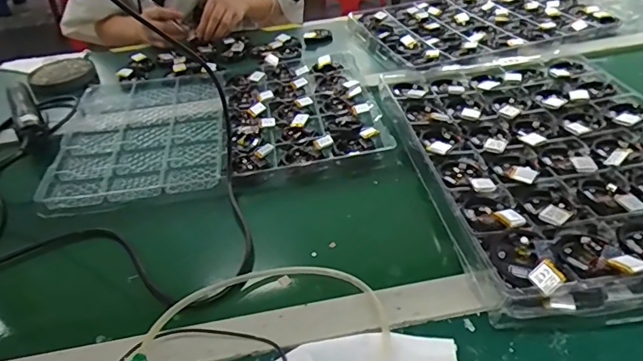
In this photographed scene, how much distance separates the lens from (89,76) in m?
0.855

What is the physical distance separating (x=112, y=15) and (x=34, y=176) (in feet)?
1.689

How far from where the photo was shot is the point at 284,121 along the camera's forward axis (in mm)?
708

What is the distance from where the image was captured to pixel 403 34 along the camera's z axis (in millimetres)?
912

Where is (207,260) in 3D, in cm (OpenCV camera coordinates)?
(-14.2, 10.0, 61.8)

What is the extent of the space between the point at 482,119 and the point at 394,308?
1.004 feet

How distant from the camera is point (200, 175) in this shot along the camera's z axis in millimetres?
633

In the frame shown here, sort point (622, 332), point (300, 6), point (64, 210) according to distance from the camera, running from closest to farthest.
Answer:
point (622, 332)
point (64, 210)
point (300, 6)

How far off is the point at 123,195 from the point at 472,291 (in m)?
0.406

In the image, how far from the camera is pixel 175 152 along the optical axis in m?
0.684

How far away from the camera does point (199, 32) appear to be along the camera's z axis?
3.272 ft

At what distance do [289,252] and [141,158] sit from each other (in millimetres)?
251

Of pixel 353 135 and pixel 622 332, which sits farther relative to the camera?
pixel 353 135

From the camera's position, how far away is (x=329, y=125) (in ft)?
2.239

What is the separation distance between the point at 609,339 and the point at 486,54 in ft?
1.779

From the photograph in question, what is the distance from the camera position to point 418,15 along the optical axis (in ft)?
3.244

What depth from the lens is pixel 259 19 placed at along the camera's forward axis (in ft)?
3.673

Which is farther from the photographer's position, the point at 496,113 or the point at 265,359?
the point at 496,113

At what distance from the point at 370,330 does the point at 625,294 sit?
0.205 meters

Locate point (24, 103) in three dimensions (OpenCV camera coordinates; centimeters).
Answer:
(-43.7, -11.3, 72.8)

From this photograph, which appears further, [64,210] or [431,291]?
[64,210]

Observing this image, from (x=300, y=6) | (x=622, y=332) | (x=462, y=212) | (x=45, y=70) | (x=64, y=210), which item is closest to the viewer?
(x=622, y=332)

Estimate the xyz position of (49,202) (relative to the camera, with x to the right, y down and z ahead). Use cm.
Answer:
(-31.7, 2.6, 57.7)
